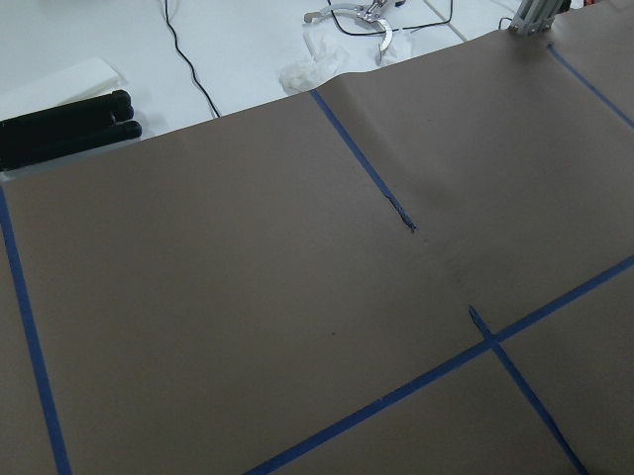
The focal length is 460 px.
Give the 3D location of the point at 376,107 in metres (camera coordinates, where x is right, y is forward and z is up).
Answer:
(0.081, 0.624, 0.180)

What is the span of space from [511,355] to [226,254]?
12.32 inches

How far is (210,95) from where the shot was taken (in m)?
0.747

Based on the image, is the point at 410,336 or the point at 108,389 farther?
the point at 410,336

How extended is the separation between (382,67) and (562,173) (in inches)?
11.15

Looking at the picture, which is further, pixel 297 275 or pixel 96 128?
pixel 96 128

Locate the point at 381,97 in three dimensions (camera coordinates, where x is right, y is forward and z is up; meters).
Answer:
(0.088, 0.634, 0.197)

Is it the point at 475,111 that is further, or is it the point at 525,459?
the point at 475,111

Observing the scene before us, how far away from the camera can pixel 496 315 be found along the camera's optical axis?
0.487 metres

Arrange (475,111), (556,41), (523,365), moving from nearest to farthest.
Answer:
(523,365), (475,111), (556,41)

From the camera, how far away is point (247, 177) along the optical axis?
21.58 inches

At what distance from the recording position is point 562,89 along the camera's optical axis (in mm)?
675

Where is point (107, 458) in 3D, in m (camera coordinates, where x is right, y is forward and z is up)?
(-0.178, 0.389, -0.185)

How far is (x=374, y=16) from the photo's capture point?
0.877 meters

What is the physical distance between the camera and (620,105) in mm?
669

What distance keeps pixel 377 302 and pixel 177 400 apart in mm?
216

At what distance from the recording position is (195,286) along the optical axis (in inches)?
18.66

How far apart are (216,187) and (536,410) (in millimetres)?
409

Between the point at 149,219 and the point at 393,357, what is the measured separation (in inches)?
11.83

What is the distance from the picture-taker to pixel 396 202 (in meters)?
0.549

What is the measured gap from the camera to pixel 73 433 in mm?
396

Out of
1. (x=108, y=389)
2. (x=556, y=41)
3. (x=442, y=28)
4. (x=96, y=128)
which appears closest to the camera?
(x=108, y=389)

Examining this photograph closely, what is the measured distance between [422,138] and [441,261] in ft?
0.597
